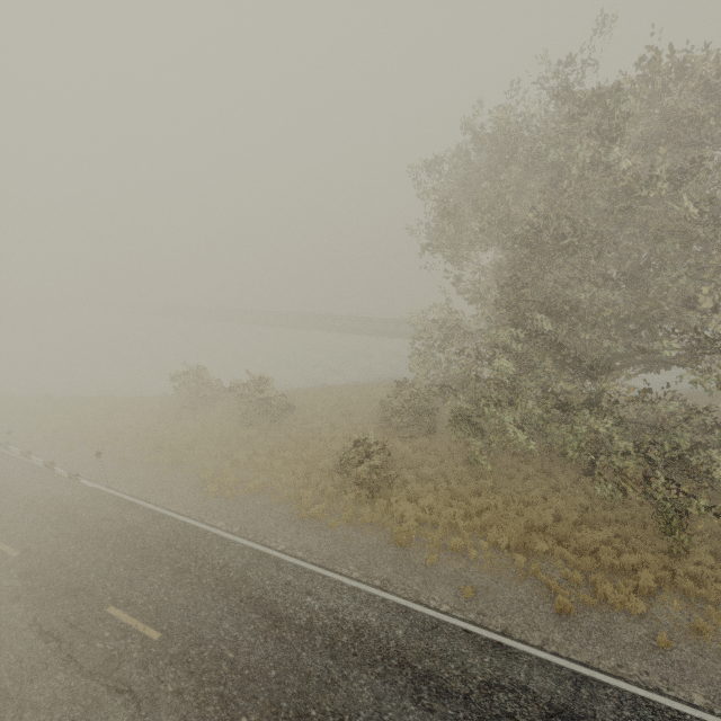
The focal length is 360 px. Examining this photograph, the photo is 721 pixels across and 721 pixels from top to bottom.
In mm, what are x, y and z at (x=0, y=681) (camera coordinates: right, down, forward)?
(-9290, 8272, 9305)

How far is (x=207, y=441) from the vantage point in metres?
19.8

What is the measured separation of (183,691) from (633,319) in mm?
18003

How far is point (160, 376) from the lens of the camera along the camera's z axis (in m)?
31.5

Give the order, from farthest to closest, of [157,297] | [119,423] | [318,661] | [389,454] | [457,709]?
[157,297]
[119,423]
[389,454]
[318,661]
[457,709]

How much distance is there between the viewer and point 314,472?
657 inches

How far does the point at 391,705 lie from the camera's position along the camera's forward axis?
27.6 ft

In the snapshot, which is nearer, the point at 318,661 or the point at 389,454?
the point at 318,661

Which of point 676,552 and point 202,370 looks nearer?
point 676,552

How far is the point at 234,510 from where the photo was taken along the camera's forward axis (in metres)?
15.0

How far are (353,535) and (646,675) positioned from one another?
8766mm

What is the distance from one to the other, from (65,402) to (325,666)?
85.1 ft

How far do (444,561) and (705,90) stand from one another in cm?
1496

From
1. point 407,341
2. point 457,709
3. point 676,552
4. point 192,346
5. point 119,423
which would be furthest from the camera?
point 192,346

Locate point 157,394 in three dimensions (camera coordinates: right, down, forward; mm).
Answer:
(-15485, 2617, 27453)

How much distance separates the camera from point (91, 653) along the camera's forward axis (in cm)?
977

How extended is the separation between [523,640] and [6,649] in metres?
14.3

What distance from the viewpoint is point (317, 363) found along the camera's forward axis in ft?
108

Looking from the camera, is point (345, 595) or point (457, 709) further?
point (345, 595)

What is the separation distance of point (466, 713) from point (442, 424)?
13394mm
